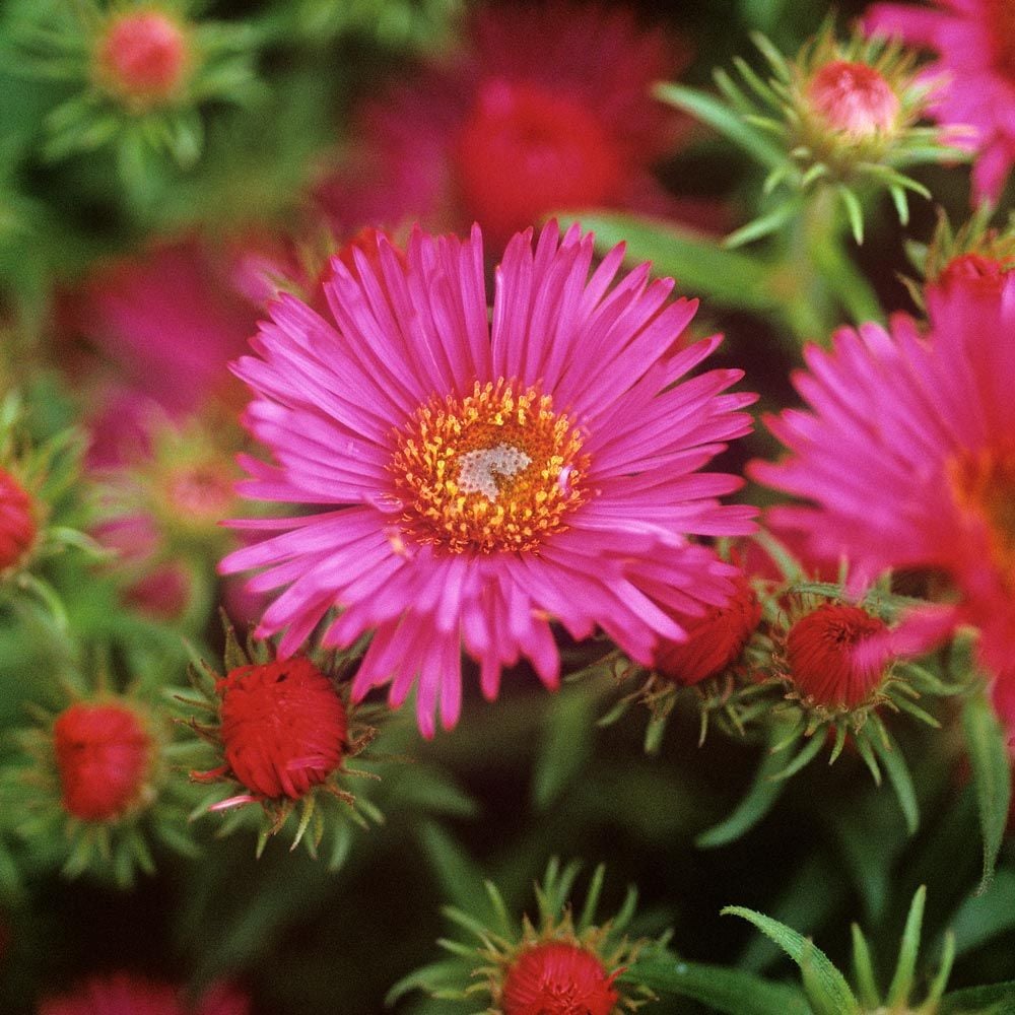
<question>Which lies at a shorter distance from the camera: the green leaf near (690, 259) or the small red bud near (281, 727)?</question>
<answer>small red bud</answer>
<question>I'd like the distance from the camera to the yellow flower center near (488, 469). (in cm) Just the number.</question>
<answer>15.0</answer>
<question>Estimate the true distance between the yellow flower center near (488, 469) and the green leaf near (690, 259). (in cm) Just the number.</question>
<answer>3.1</answer>
<question>Is the distance from the camera to the spot at pixel (239, 851) smaller than the distance from the camera to the spot at pixel (354, 599)?</question>
<answer>No.</answer>
<question>How far is the spot at pixel (536, 452) from me, looking through this camera? (in cm) Just the number.</question>
<answer>14.9</answer>
<question>Judge whether the spot at pixel (996, 140) lies more than 20 cm away from the camera.</question>
<answer>No.</answer>
